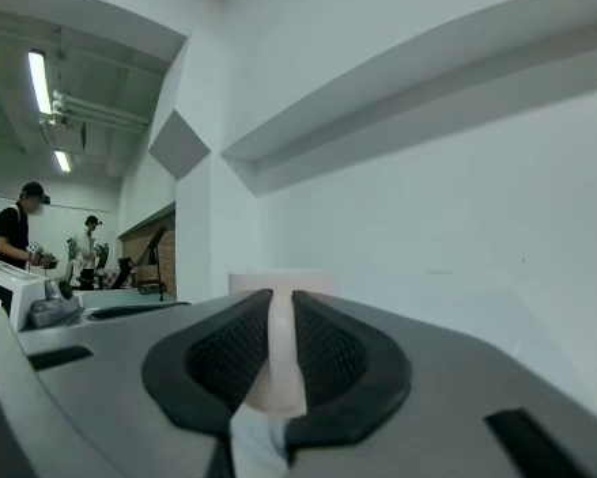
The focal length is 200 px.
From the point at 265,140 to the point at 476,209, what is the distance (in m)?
0.610

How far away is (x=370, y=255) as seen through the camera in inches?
20.15

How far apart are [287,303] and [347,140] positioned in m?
0.526

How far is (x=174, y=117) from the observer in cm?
57.5

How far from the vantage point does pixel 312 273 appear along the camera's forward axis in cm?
12.9

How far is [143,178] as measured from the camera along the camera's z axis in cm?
188.4

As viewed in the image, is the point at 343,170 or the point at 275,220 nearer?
the point at 343,170

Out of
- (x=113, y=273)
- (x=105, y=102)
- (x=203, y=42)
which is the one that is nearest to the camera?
(x=203, y=42)

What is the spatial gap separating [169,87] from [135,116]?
7.420ft

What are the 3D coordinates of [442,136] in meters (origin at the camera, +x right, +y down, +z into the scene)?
(0.330, -0.213, 0.370)

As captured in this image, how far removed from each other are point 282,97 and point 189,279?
734mm

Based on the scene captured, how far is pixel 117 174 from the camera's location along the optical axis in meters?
3.544

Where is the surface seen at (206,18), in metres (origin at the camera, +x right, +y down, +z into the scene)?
(-0.485, -1.122, 0.616)

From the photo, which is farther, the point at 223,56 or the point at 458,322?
the point at 223,56

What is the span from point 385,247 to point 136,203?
2787 millimetres

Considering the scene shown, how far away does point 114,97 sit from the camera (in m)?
1.757

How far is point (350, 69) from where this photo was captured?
1.073 feet

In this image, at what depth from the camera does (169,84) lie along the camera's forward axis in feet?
2.204

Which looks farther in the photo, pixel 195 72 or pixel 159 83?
pixel 159 83

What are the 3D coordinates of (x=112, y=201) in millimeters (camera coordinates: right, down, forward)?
(-4466, -673, 3816)

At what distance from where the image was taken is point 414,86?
38.0 centimetres

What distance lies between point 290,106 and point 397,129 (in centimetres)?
27.9

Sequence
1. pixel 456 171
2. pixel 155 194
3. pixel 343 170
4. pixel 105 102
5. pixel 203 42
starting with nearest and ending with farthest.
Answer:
pixel 456 171 → pixel 343 170 → pixel 203 42 → pixel 155 194 → pixel 105 102
